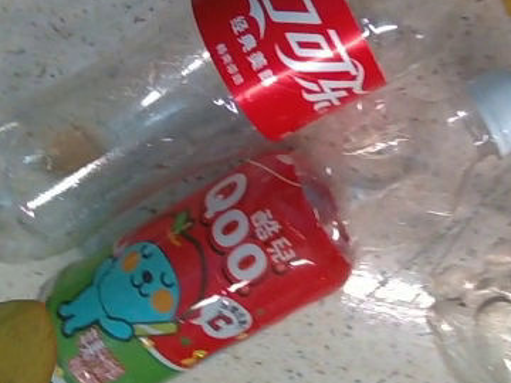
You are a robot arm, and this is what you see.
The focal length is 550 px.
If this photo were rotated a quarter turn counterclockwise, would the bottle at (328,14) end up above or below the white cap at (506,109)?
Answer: Below.
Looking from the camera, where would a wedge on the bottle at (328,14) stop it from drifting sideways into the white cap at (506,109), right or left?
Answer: Right.
